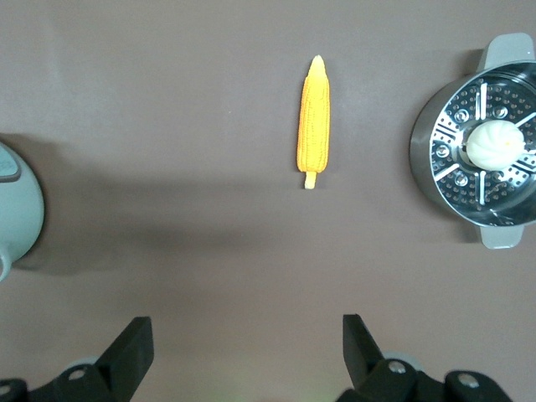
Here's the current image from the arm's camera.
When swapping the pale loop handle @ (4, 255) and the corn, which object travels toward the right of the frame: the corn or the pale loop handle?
The pale loop handle
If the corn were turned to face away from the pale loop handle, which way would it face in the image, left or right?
Right
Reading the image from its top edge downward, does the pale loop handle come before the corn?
No
